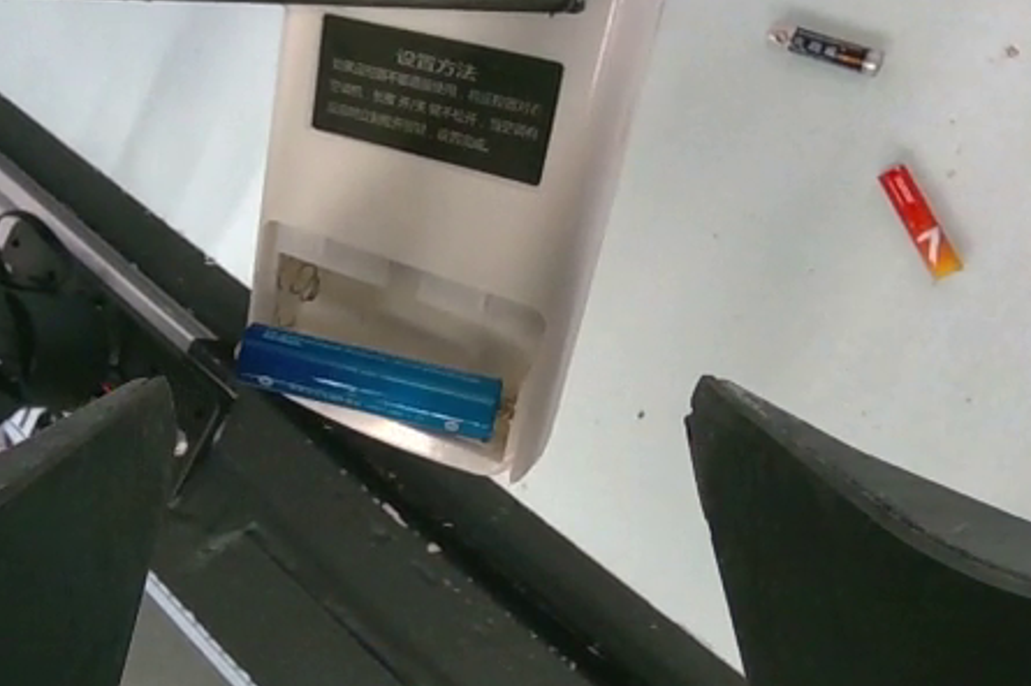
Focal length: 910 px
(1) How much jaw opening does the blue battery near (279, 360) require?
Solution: 0.010 m.
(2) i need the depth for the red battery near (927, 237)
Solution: 0.320 m.
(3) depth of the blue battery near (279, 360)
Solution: 0.150 m.
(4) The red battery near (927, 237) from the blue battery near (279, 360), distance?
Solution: 0.265 m.
